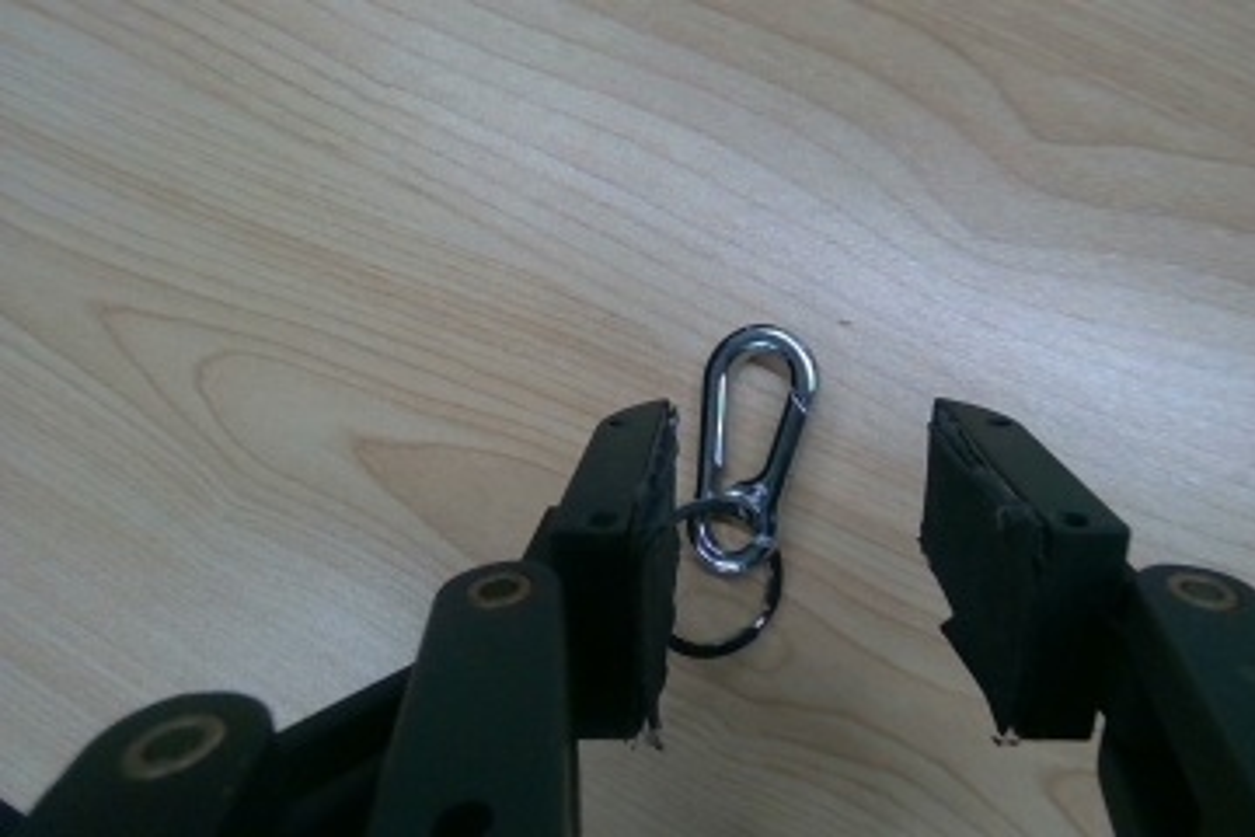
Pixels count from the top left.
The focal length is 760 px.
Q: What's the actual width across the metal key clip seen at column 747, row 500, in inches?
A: To fit around the metal key clip seen at column 747, row 500, the fingers should spread 0.7 inches.
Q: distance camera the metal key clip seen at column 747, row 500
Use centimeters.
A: Relative to the camera, the metal key clip seen at column 747, row 500 sits at a depth of 14.9 centimeters.
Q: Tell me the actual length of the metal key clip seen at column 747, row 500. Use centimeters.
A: End to end, the metal key clip seen at column 747, row 500 spans about 5.0 centimeters.
